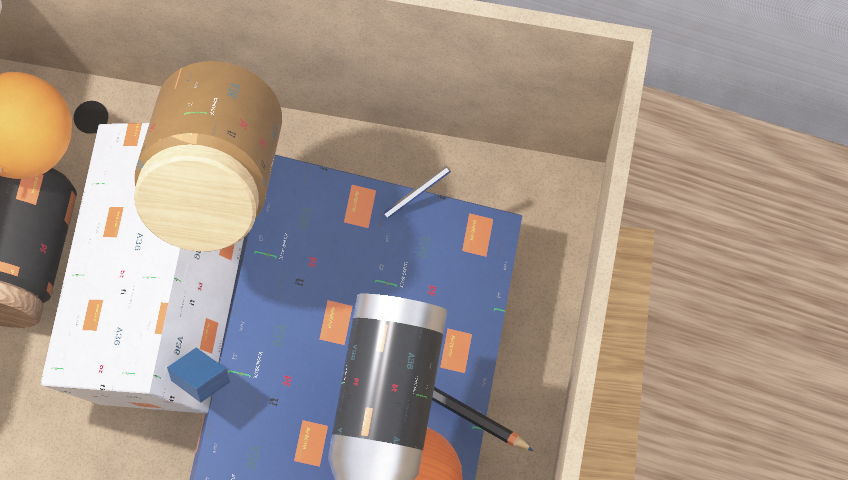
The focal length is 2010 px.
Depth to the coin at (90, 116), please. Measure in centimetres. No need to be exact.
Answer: 147
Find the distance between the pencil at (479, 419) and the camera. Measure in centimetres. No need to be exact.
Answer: 132
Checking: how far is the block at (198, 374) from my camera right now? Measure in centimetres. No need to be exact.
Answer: 127
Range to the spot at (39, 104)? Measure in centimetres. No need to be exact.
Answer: 132
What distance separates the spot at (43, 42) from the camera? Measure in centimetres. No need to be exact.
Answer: 144
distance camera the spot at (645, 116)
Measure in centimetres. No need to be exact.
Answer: 148
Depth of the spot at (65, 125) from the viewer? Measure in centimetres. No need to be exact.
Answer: 134
